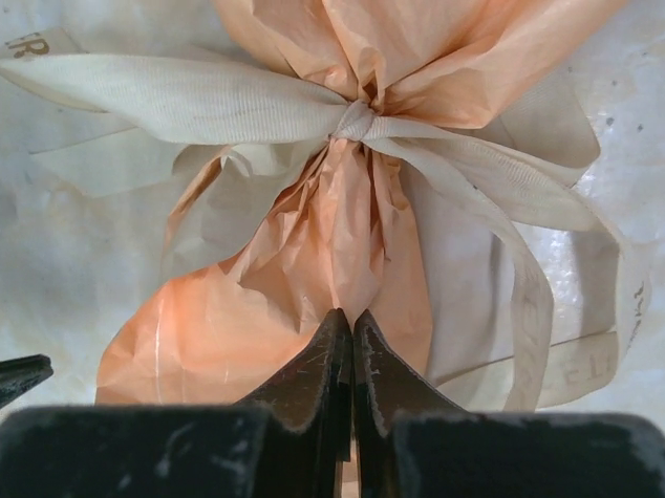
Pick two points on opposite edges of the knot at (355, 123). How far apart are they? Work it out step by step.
Physical size ~ 1.2 cm
Edge pixels: (348, 139), (365, 103)
Apparent size = sqrt((365 - 348)**2 + (139 - 103)**2) = 40 px
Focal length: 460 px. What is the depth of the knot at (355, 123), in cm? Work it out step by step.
Depth = focal length * physical size / apparent size = 460 * 1.2 / 40 = 13.8 cm
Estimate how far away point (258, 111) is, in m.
0.131
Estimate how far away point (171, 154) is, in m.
0.194
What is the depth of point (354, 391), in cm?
9.8
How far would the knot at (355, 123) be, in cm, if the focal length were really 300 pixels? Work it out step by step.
Depth = focal length * physical size / apparent size = 300 * 1.2 / 40 = 9.0 cm
